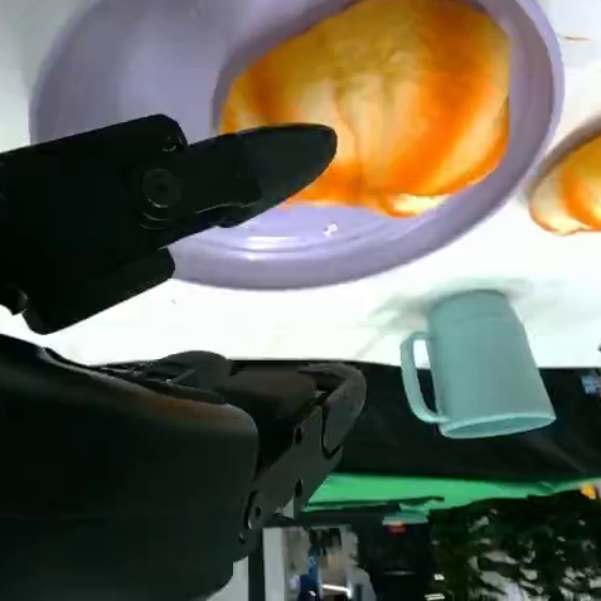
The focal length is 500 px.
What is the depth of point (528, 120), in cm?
18.1
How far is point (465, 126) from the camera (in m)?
0.148
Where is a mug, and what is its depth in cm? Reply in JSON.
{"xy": [490, 393], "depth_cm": 33.3}
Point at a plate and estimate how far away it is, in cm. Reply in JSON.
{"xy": [132, 58], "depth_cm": 16.5}
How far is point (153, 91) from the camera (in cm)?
17.9
